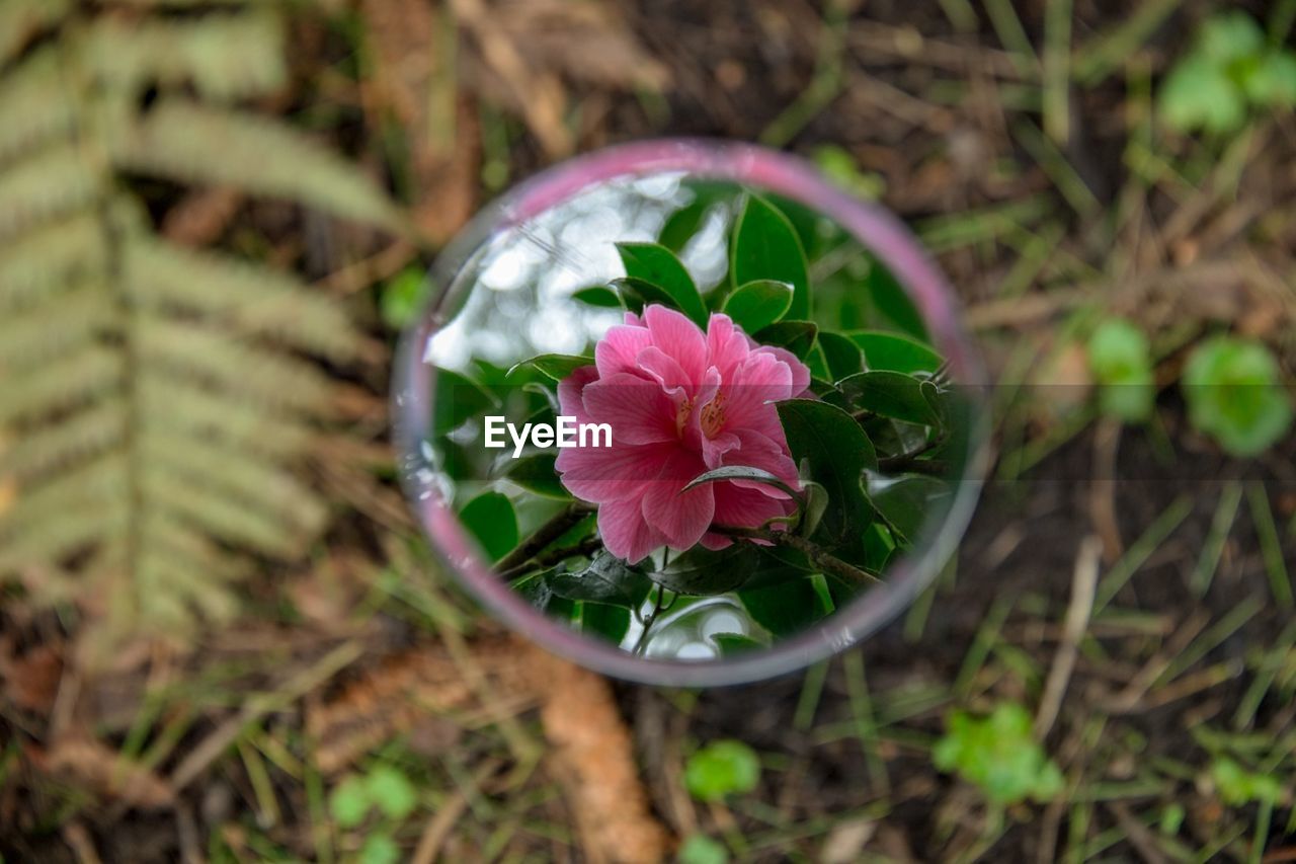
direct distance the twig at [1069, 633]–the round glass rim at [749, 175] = 17.6 centimeters.
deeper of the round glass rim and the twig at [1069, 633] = The twig.
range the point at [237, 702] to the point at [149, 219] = 15.2 centimeters.
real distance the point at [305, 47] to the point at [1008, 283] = 23.4 centimeters.
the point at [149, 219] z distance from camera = 45.1 centimeters.
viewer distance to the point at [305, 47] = 46.0 centimeters.
